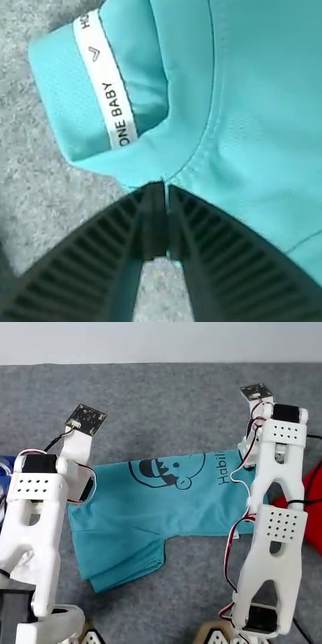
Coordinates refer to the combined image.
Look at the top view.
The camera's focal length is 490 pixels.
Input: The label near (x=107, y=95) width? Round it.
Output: 1 cm
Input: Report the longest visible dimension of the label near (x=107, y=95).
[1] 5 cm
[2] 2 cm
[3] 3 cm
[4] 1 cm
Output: 1
